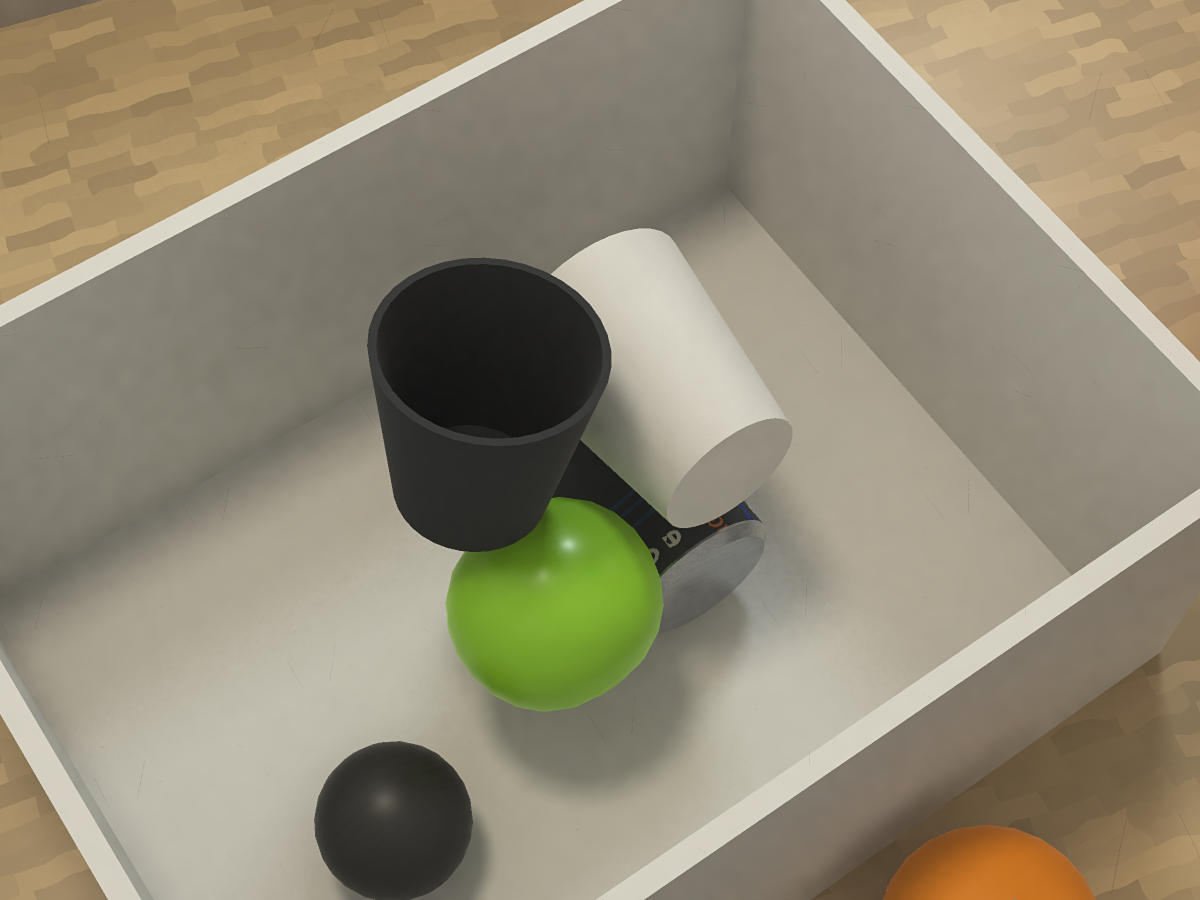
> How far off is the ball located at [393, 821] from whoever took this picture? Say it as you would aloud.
Twenty-eight inches.
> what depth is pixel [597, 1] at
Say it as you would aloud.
Thirty inches.
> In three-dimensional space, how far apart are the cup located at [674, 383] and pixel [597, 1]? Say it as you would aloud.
Six inches.
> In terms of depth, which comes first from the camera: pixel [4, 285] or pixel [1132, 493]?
Pixel [1132, 493].
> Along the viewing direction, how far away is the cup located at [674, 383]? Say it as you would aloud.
Twenty-eight inches.
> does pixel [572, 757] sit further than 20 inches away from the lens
Yep.
